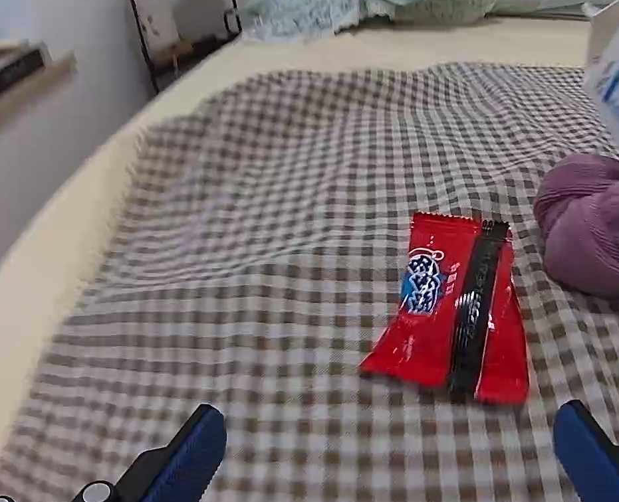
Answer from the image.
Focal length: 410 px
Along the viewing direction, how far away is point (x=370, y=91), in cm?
38.7 centimeters
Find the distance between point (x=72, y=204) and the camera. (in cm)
42.5 centimeters
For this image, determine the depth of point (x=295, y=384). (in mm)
174 millimeters
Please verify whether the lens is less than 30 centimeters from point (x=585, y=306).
yes
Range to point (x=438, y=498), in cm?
12.0 centimeters
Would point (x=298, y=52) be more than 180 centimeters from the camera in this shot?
no
